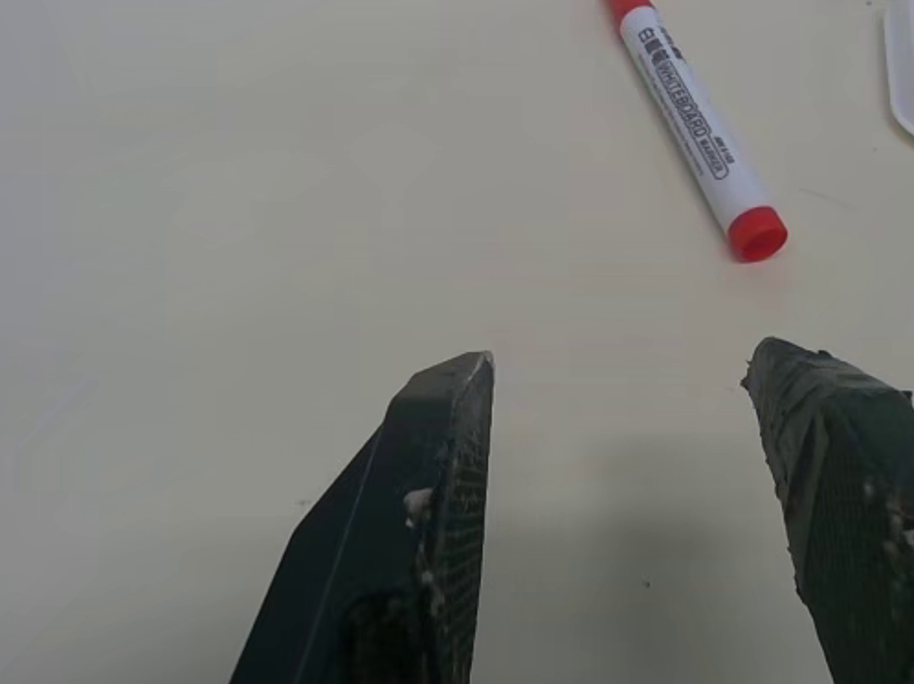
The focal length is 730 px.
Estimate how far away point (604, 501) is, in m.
0.114
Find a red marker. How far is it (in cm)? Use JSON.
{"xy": [692, 110], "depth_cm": 19.6}
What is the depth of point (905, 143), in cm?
22.1
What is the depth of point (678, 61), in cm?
20.9
